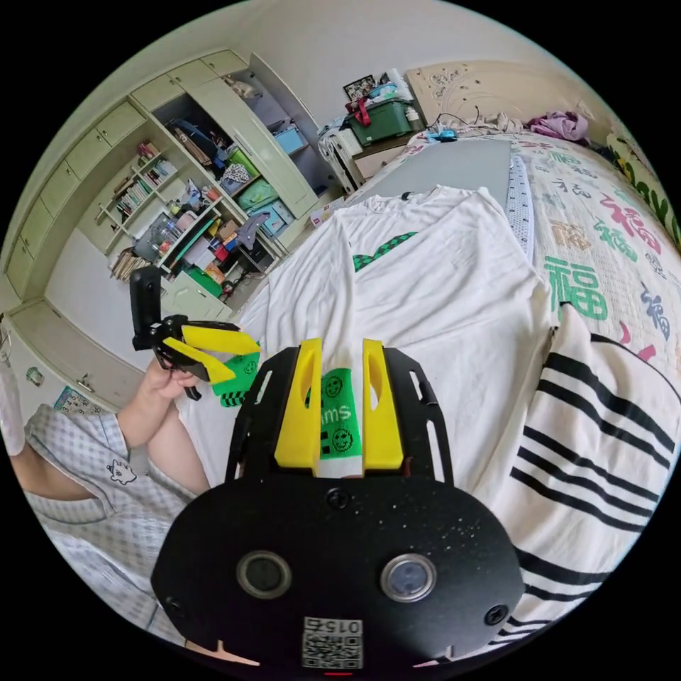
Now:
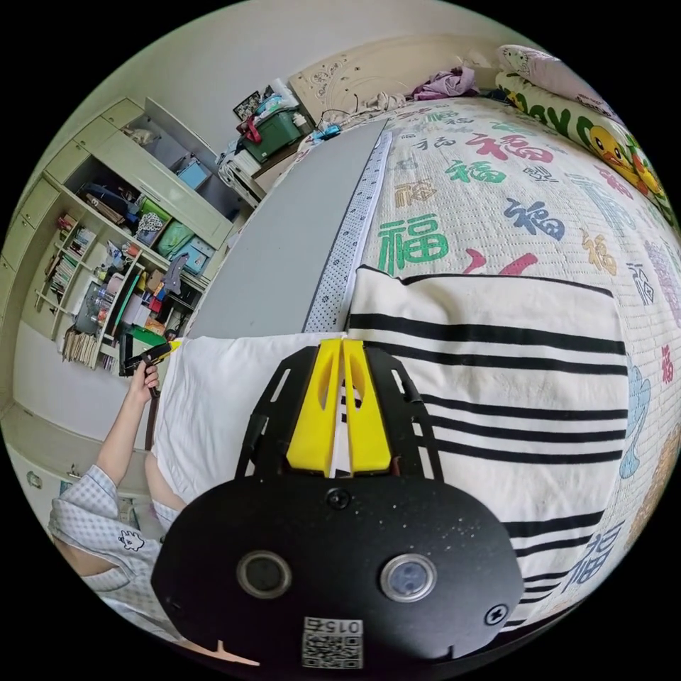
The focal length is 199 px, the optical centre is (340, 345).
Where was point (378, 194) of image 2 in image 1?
[533, 221]
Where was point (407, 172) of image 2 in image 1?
[557, 210]
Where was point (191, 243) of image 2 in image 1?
[272, 205]
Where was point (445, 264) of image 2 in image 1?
[605, 328]
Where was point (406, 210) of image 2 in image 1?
[567, 252]
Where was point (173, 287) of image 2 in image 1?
[246, 241]
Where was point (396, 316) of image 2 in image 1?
[594, 373]
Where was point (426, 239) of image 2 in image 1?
[590, 294]
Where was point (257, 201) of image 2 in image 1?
[353, 183]
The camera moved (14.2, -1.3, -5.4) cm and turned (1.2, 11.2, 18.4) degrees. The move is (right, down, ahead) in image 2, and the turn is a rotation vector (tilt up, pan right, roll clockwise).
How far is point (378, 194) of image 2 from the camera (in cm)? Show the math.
Same point in image 1: (533, 221)
Lens distortion: too large to triangulate
Depth by eye ~ 33.1 cm
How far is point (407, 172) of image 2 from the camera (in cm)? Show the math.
Same point in image 1: (557, 210)
Lens distortion: too large to triangulate
Depth by eye ~ 31.9 cm
